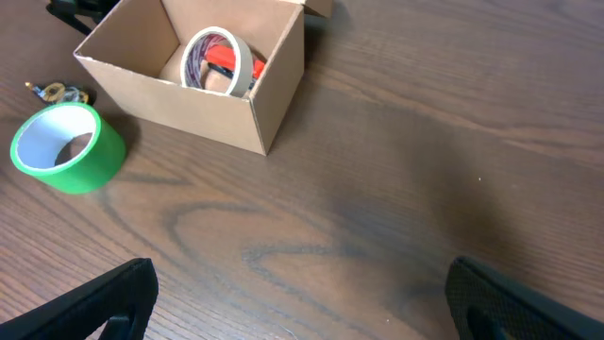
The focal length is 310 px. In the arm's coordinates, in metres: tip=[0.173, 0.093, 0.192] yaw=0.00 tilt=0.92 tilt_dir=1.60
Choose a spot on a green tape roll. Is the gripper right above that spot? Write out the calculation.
Green tape roll: at (68, 119)
Going straight down, the gripper lands at: (308, 315)
Offset right in the image ~ -0.269 m
Offset up in the image ~ 0.195 m
Image right, in the arm's axes = (cos(yaw), sin(yaw)) = (cos(0.00), sin(0.00)) = (1.000, 0.000)
Image up, in the arm's axes = (-sin(yaw), cos(yaw)) = (0.000, 1.000)
Move = offset right * image right + offset up * image up = -0.269 * (1.000, 0.000) + 0.195 * (0.000, 1.000) = (-0.269, 0.195) m
New position = tip + move = (0.173, 0.093) + (-0.269, 0.195) = (-0.096, 0.288) m
Length of the move = sqrt((-0.269)**2 + 0.195**2) = 0.332 m
Lined up (within 0.02 m)? 0.332 >= 0.02, so no
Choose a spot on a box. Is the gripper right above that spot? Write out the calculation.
Box: at (130, 51)
Going straight down, the gripper lands at: (308, 315)
Offset right in the image ~ -0.205 m
Offset up in the image ~ 0.273 m
Image right, in the arm's axes = (cos(yaw), sin(yaw)) = (cos(0.00), sin(0.00)) = (1.000, 0.000)
Image up, in the arm's axes = (-sin(yaw), cos(yaw)) = (0.000, 1.000)
Move = offset right * image right + offset up * image up = -0.205 * (1.000, 0.000) + 0.273 * (0.000, 1.000) = (-0.205, 0.273) m
New position = tip + move = (0.173, 0.093) + (-0.205, 0.273) = (-0.032, 0.366) m
Length of the move = sqrt((-0.205)**2 + 0.273**2) = 0.341 m
Lined up (within 0.02 m)? 0.341 >= 0.02, so no
